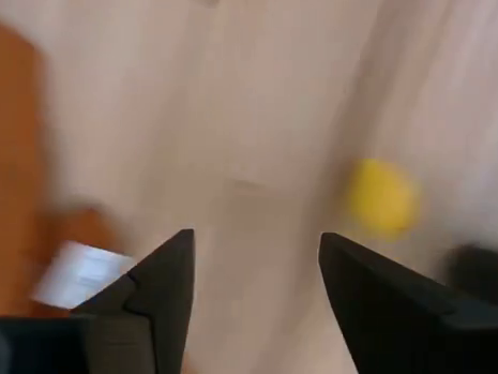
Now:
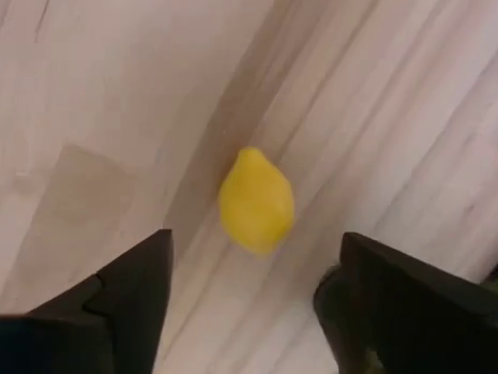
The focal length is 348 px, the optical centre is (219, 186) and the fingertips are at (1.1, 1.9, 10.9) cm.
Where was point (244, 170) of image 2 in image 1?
[370, 172]
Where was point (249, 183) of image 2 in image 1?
[377, 180]
